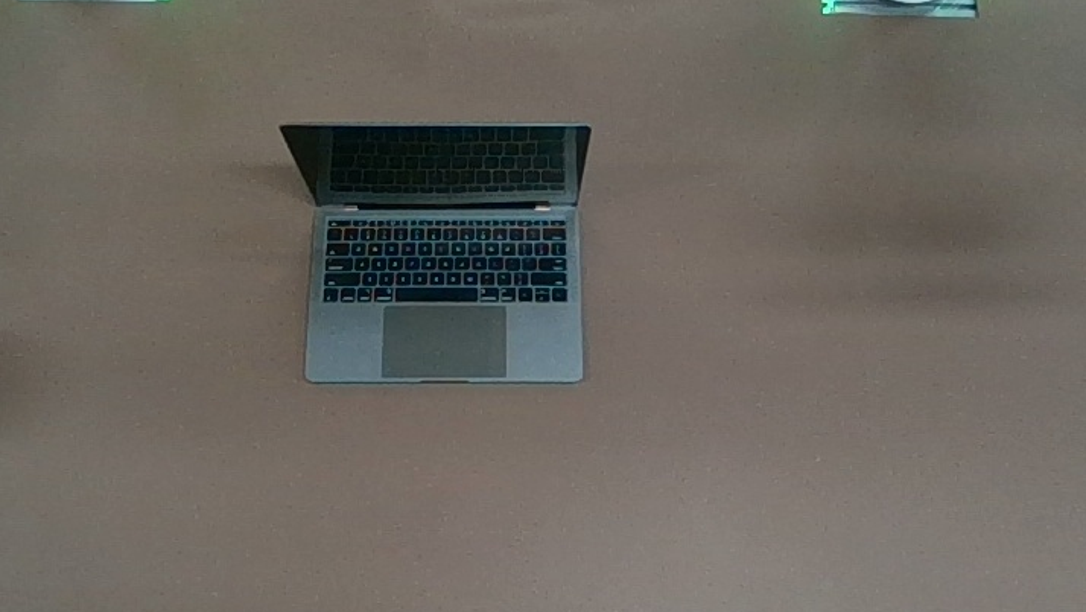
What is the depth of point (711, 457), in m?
1.064
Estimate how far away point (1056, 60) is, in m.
1.220
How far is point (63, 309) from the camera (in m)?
1.118
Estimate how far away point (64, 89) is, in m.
1.211
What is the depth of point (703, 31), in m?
1.236
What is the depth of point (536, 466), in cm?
106.3
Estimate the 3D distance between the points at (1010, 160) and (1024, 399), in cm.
29.5
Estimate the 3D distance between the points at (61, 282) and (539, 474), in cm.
58.2
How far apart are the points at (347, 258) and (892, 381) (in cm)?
62.0
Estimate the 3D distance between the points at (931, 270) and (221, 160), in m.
0.837
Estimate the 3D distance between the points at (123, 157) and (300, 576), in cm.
54.3
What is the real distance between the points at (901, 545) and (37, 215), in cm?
103.0
